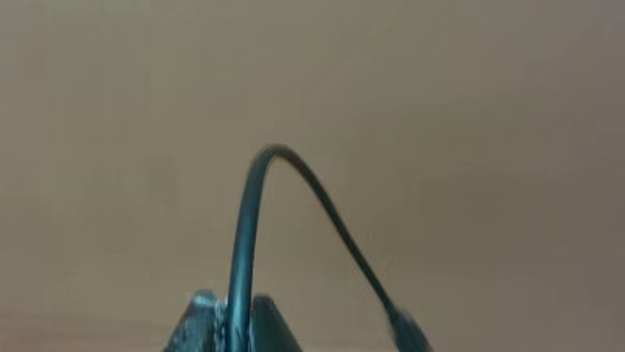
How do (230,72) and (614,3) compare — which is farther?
(230,72)

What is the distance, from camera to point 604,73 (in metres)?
0.348

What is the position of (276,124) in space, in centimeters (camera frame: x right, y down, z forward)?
(-2.9, -4.1, 40.2)

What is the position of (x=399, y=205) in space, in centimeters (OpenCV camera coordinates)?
(7.3, 2.5, 45.4)

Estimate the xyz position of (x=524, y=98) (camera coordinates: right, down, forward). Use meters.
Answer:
(0.145, -0.054, 0.366)

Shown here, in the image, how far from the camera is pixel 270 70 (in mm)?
366

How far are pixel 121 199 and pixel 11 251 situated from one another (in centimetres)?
20.7

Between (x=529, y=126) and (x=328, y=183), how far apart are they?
161 mm

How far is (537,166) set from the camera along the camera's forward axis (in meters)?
0.409

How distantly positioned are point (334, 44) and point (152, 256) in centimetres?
33.3

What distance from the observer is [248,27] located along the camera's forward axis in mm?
342

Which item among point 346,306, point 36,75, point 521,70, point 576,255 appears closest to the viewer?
point 521,70

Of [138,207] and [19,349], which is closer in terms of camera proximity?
[138,207]

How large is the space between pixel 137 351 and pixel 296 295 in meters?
0.250

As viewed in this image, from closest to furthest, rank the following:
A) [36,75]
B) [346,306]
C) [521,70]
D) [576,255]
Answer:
[521,70] < [36,75] < [576,255] < [346,306]

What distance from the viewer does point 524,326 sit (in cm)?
56.3

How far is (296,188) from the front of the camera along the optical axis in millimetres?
453

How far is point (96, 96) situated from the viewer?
39.6 cm

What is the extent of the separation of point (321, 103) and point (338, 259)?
0.194m

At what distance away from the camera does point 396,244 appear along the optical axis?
1.614ft

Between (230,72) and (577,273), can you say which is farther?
(577,273)

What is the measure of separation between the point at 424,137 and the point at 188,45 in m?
0.192

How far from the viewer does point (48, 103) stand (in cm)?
40.6
